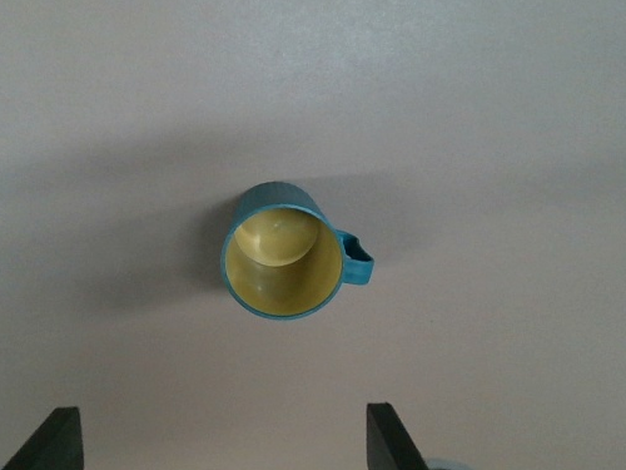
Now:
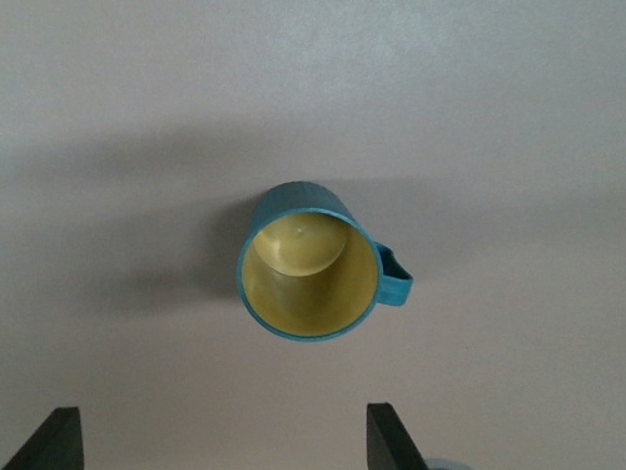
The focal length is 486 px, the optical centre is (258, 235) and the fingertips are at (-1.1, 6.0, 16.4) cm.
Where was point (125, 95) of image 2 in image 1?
[113, 111]
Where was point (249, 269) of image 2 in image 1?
[232, 261]
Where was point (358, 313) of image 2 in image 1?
[328, 293]
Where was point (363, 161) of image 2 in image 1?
[328, 160]
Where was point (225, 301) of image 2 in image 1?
[214, 292]
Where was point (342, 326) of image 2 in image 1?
[315, 305]
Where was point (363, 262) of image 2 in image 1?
[331, 250]
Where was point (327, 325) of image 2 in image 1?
[302, 305]
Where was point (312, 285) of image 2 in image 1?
[290, 272]
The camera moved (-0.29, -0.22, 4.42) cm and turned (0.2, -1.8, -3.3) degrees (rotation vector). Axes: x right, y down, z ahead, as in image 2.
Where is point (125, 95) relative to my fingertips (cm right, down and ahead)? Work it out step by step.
Same point in image 1: (113, 111)
Lens distortion: small, but there's too little parallax to triangulate reliably
Depth by eye ≈ 33.6 cm
Right of the camera = (x − centre x) × depth / focal length = (125 − 258) × 33.6 / 486 = -9.2 cm
Down from the camera = (y − centre y) × depth / focal length = (95 − 235) × 33.6 / 486 = -9.7 cm
Offset = (right, down, depth) − fingertips = (-9.2, -9.7, 33.6) − (-1.1, 6.0, 16.4) = (-8.1, -15.7, 17.2) cm
Between the fingers? no
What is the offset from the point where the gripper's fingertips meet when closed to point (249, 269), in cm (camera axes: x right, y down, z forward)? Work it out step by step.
Same point in image 1: (232, 261)
Lens distortion: small
Without the rotation = (232, 261) rotated by (-0.2, 1.8, 3.3) degrees = (246, 262)
Shift in y = 262 − 269 = -7 px, too small to triangulate
Depth by eye ≈ 33.0 cm
Right of the camera = (x − centre x) × depth / focal length = (249 − 258) × 33.0 / 486 = -0.6 cm
Down from the camera = (y − centre y) × depth / focal length = (269 − 235) × 33.0 / 486 = 2.3 cm
Offset = (right, down, depth) − fingertips = (-0.6, 2.3, 33.0) − (-1.1, 6.0, 16.4) = (0.5, -3.7, 16.6) cm
Between the fingers? no
